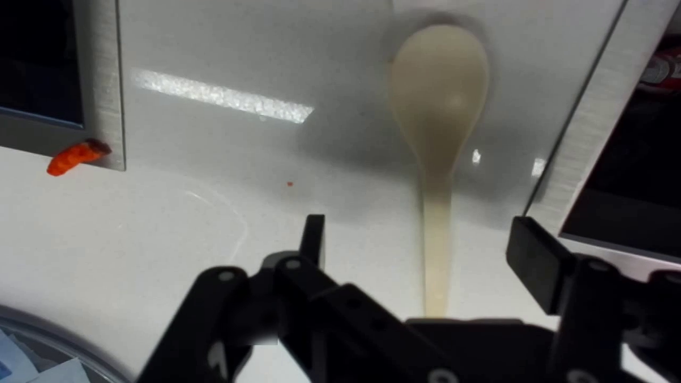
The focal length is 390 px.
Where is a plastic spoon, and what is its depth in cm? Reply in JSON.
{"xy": [441, 80], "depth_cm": 14.5}
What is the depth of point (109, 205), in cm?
18.8
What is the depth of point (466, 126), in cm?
15.2
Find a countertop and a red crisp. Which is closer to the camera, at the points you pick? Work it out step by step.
Countertop: at (107, 234), depth ≈ 19.5 cm
Red crisp: at (79, 156), depth ≈ 17.0 cm
Comparison: 17.0 < 19.5
Closer: red crisp
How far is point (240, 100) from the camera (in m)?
0.161
